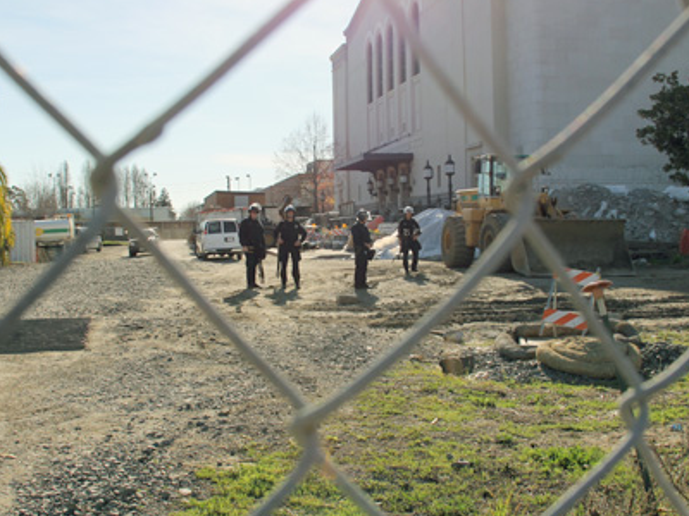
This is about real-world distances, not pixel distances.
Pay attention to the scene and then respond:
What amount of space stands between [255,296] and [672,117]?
14.2 meters

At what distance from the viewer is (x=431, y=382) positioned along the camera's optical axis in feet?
22.2

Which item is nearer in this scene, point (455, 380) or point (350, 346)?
point (455, 380)

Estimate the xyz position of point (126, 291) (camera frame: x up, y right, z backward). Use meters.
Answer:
(-0.74, -4.76, -15.94)

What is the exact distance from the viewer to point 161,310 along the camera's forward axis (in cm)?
1264

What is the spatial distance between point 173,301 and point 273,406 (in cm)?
846

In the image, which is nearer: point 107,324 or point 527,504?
point 527,504

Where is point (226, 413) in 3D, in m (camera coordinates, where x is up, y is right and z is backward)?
(-1.23, -0.93, -5.77)

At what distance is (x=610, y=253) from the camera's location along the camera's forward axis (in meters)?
16.2

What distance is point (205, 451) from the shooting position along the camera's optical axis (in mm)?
4805

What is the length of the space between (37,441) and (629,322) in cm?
739

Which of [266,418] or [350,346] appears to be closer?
[266,418]

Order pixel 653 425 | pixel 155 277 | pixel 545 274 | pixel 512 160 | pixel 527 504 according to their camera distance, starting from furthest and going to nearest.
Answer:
pixel 155 277
pixel 545 274
pixel 653 425
pixel 527 504
pixel 512 160

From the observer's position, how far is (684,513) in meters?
1.27

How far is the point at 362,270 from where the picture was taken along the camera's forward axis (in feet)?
48.9

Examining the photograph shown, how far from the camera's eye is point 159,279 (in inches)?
745

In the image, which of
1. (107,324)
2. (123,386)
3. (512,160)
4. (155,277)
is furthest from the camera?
(155,277)

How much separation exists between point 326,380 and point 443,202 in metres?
29.4

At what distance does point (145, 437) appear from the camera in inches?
201

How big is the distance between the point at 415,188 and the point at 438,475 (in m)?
37.2

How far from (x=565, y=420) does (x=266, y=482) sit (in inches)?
98.5

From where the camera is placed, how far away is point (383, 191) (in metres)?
46.1

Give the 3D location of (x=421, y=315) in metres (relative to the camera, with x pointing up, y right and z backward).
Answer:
(-0.91, 1.20, -11.56)
